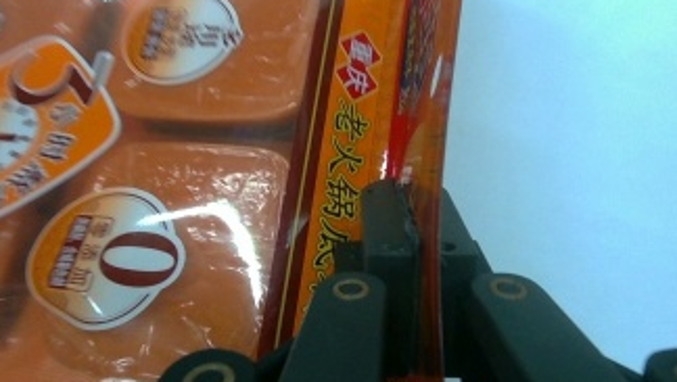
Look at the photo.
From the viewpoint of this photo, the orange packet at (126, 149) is 13.5 cm away.
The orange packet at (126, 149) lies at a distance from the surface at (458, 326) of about 10.6 cm.
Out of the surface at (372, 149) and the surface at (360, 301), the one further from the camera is the surface at (372, 149).
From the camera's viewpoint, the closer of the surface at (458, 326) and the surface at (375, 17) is the surface at (458, 326).
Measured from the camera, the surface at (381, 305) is 6.7 cm away.
